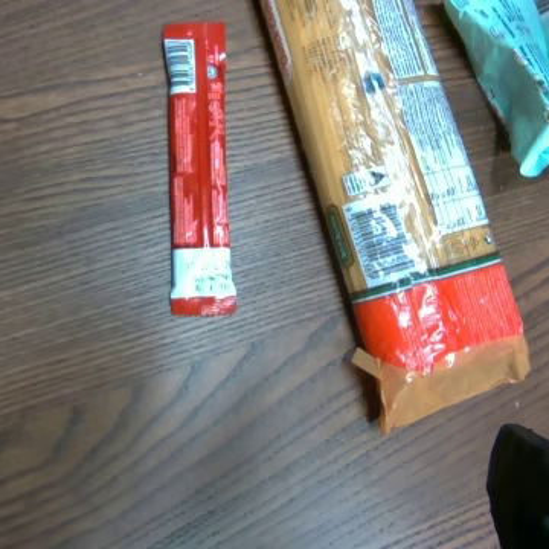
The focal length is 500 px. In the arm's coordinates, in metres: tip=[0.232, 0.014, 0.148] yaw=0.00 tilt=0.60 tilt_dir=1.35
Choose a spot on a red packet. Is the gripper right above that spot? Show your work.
Red packet: pixel (205, 292)
Going straight down, the gripper lands at: (173, 381)
Offset right in the image ~ 0.014 m
Offset up in the image ~ 0.045 m
Image right, in the arm's axes = (cos(yaw), sin(yaw)) = (cos(0.00), sin(0.00)) = (1.000, 0.000)
Image up, in the arm's axes = (-sin(yaw), cos(yaw)) = (0.000, 1.000)
Move = offset right * image right + offset up * image up = 0.014 * (1.000, 0.000) + 0.045 * (0.000, 1.000) = (0.014, 0.045) m
Target = tip + move = (0.232, 0.014) + (0.014, 0.045) = (0.246, 0.059) m
Length of the move = sqrt(0.014**2 + 0.045**2) = 0.047 m
Lined up (within 0.02 m)? 0.047 >= 0.02, so no
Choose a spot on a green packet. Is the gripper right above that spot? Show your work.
Green packet: pixel (536, 66)
Going straight down, the gripper lands at: (173, 381)
Offset right in the image ~ 0.192 m
Offset up in the image ~ 0.170 m
Image right, in the arm's axes = (cos(yaw), sin(yaw)) = (cos(0.00), sin(0.00)) = (1.000, 0.000)
Image up, in the arm's axes = (-sin(yaw), cos(yaw)) = (0.000, 1.000)
Move = offset right * image right + offset up * image up = 0.192 * (1.000, 0.000) + 0.170 * (0.000, 1.000) = (0.192, 0.170) m
Target = tip + move = (0.232, 0.014) + (0.192, 0.170) = (0.424, 0.184) m
Length of the move = sqrt(0.192**2 + 0.170**2) = 0.256 m
Lined up (within 0.02 m)? 0.256 >= 0.02, so no
